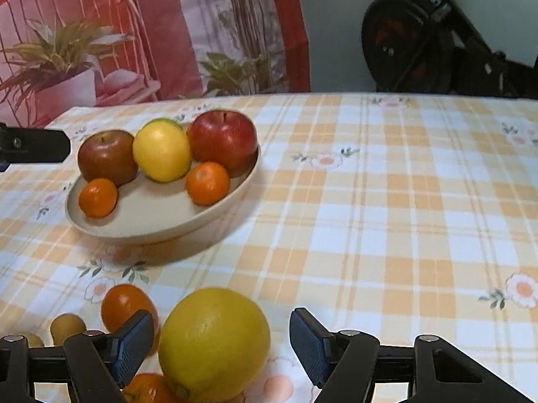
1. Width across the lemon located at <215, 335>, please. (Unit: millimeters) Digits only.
49
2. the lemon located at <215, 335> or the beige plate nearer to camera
lemon
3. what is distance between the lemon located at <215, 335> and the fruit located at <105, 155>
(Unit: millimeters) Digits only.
248
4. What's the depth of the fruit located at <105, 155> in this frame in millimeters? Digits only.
337
